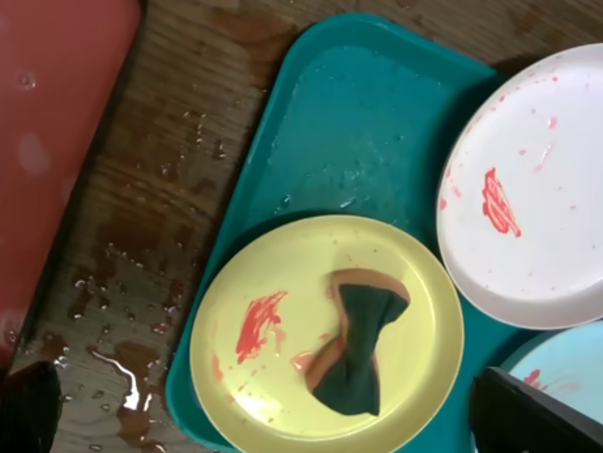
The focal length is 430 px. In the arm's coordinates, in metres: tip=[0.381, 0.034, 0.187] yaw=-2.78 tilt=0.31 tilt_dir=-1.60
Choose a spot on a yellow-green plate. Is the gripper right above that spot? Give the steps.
Yellow-green plate: pixel (266, 413)
Going straight down, the gripper lands at: (230, 238)
Gap right in the image: about 0.025 m
Gap up in the image: about -0.130 m
Image right, in the arm's axes = (cos(yaw), sin(yaw)) = (cos(-2.78), sin(-2.78)) = (-0.935, -0.354)
Image up, in the arm's axes = (-sin(yaw), cos(yaw)) = (0.354, -0.935)
Move = gap right * image right + gap up * image up = 0.025 * (-0.935, -0.354) + (-0.130) * (0.354, -0.935) = (-0.069, 0.113) m
Goal = tip + move = (0.381, 0.034) + (-0.069, 0.113) = (0.312, 0.147) m
Distance to move = sqrt((-0.069)^2 + 0.113^2) = 0.132 m
Lined up (within 0.02 m)? 0.132 >= 0.02, so no
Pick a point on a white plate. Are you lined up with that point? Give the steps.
White plate: pixel (559, 219)
Going straight down, the gripper lands at: (230, 238)
Gap right in the image: about 0.229 m
Gap up in the image: about 0.011 m
Image right, in the arm's axes = (cos(yaw), sin(yaw)) = (cos(-2.78), sin(-2.78)) = (-0.935, -0.354)
Image up, in the arm's axes = (-sin(yaw), cos(yaw)) = (0.354, -0.935)
Move = gap right * image right + gap up * image up = 0.229 * (-0.935, -0.354) + 0.011 * (0.354, -0.935) = (-0.210, -0.091) m
Goal = tip + move = (0.381, 0.034) + (-0.210, -0.091) = (0.171, -0.057) m
Distance to move = sqrt((-0.210)^2 + (-0.091)^2) = 0.229 m
Lined up (within 0.02 m)? 0.229 >= 0.02, so no
